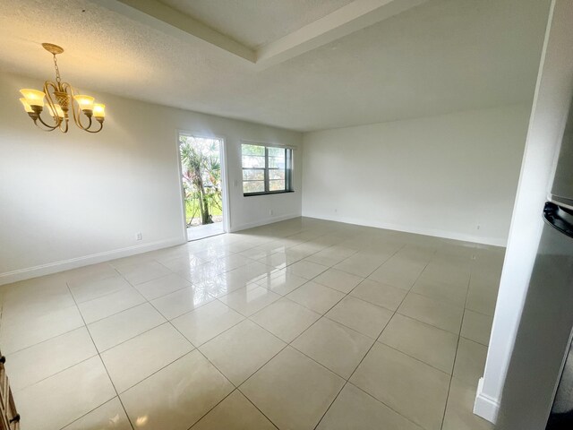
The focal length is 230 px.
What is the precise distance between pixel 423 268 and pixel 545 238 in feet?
8.48

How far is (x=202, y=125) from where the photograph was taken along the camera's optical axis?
4.30 m

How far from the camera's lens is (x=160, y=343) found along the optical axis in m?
1.79

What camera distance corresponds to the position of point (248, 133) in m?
5.09

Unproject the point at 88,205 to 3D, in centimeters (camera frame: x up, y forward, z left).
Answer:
(13, 322, 281)

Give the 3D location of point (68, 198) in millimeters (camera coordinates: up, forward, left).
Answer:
(223, 3062, 2933)

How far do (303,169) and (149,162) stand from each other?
3990mm

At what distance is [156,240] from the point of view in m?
3.94

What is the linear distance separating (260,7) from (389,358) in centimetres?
265

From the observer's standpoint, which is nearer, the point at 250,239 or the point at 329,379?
the point at 329,379

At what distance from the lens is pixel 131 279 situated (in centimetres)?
283

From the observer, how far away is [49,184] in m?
2.92

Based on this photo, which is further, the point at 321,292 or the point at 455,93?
the point at 455,93

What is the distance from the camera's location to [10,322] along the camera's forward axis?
2.04m

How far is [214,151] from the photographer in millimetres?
5527

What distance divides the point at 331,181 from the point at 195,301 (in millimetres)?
4651

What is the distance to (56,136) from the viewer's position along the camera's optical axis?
9.50ft

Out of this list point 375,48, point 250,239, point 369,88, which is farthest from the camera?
point 250,239

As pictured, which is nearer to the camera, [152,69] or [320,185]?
[152,69]

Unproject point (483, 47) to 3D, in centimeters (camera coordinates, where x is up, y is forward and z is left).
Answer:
(146, 200, -172)

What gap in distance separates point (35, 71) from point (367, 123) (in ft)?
17.4

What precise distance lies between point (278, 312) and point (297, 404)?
88 centimetres

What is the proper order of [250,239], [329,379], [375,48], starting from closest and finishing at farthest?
[329,379], [375,48], [250,239]
